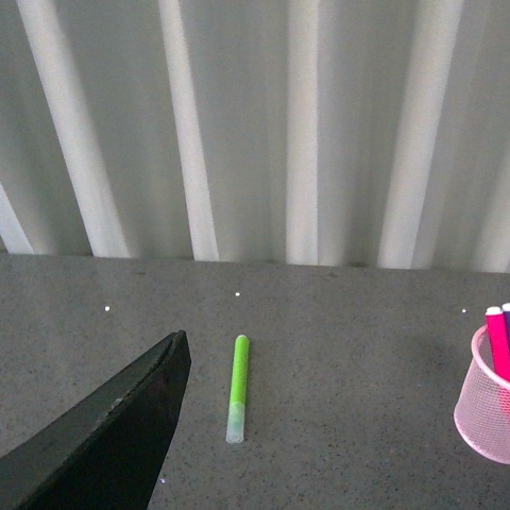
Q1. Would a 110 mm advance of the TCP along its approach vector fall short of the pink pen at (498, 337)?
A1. Yes.

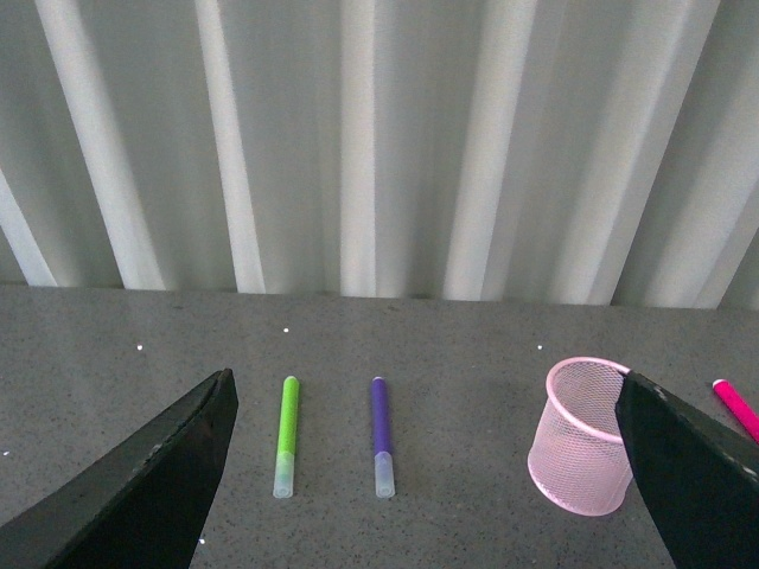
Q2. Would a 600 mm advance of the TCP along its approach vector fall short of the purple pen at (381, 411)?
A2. No.

